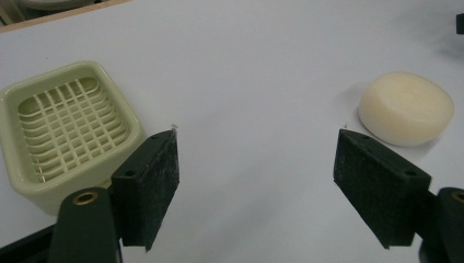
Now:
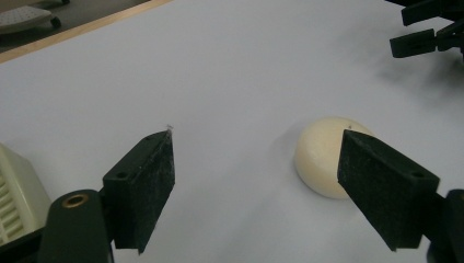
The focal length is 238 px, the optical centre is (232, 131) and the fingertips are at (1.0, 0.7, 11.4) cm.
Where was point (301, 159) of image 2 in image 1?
[369, 105]
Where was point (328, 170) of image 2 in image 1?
[401, 112]
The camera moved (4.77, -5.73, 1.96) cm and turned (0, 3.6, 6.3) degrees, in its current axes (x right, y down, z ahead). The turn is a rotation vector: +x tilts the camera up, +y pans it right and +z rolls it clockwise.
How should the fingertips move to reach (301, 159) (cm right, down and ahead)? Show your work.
Match in image 1: (369, 105)
Lens distortion: small
Corrected for the turn = (369, 105) rotated by (0, -3.6, -6.3) degrees = (346, 92)
Shift in y = 92 - 159 = -67 px
Pixels from centre = 92 - 131 = -39 px
Depth = (focal length × move down - pixels from centre × move ahead) / shift = (238 × (-5.73) - (-39) × 1.96) / (-67) = (-1363.74 - (-76.44)) / (-67) = -1287.3 / (-67) = 19.2 cm
Right of the camera = (x - centre x) × depth / focal length = (301 - 232) × 19.2 / 238 = 5.6 cm
Down from the camera = (y - centre y) × depth / focal length = (159 - 131) × 19.2 / 238 = 2.3 cm
From the fingertips = (right, down, depth) - fingertips = (5.6, 2.3, 19.2) - (1.0, 0.7, 11.4) = (4.6, 1.6, 7.8) cm
Would the fingertips close on that exact spot? no
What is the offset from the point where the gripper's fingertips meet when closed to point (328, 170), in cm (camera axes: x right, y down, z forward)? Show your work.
Match in image 1: (401, 112)
Lens distortion: small
Corrected for the turn = (401, 112) rotated by (0, -3.6, -6.3) degrees = (377, 96)
Shift in y = 96 - 170 = -74 px
Pixels from centre = 96 - 131 = -35 px
Depth = (focal length × move down - pixels from centre × move ahead) / shift = (238 × (-5.73) - (-35) × 1.96) / (-74) = (-1363.74 - (-68.6)) / (-74) = -1295.14 / (-74) = 17.5 cm
Right of the camera = (x - centre x) × depth / focal length = (328 - 232) × 17.5 / 238 = 7.1 cm
Down from the camera = (y - centre y) × depth / focal length = (170 - 131) × 17.5 / 238 = 2.9 cm
From the fingertips = (right, down, depth) - fingertips = (7.1, 2.9, 17.5) - (1.0, 0.7, 11.4) = (6.1, 2.2, 6.1) cm
Would the fingertips close on that exact spot? no
